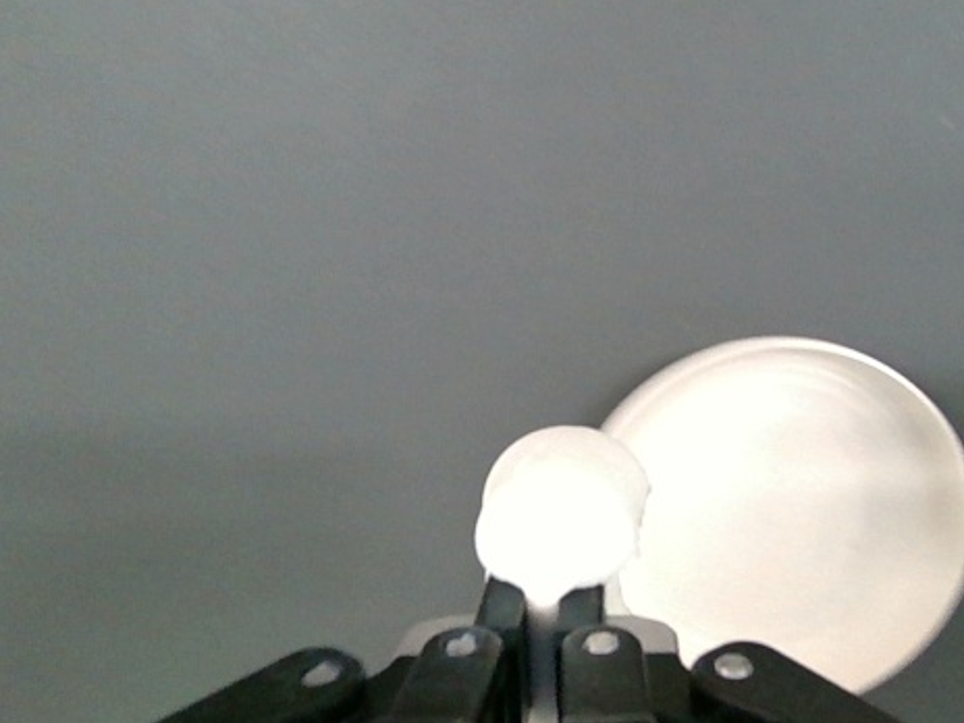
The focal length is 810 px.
Q1. Please work out how wide the bun is. I need it in cm.
A1. 2.8 centimetres.

Q2. Tell me which of the round cream plate and the bun is more distant from the lens.
A2. The round cream plate.

